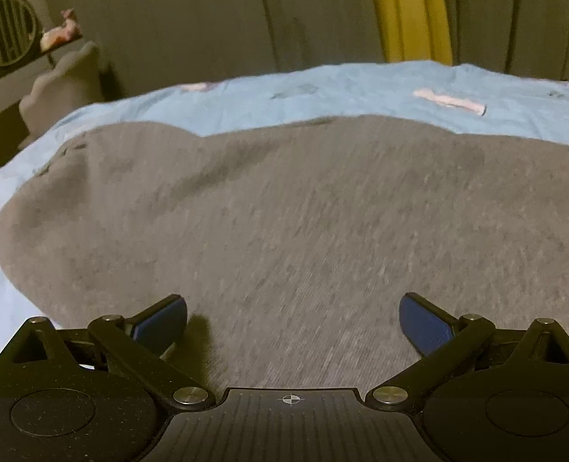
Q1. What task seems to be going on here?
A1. The gripper seems to be handling a piece of cloth laid out on a bed-like surface, perhaps to fold or straighten it.

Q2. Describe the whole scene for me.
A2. A large piece of plain fabric is spread over a light blue sheet with a few pinkish marks on it. A black two-fingered gripper reaches in from the bottom of the view. Behind the sheet are a dark grey-brown backdrop with a yellow strip and, at the upper left, a few partly visible objects.

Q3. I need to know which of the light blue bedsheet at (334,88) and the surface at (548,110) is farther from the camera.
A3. the light blue bedsheet at (334,88)

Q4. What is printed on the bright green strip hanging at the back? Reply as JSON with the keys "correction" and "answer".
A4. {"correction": "The strip at the back is yellow, not green.", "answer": "No print can be seen on it."}

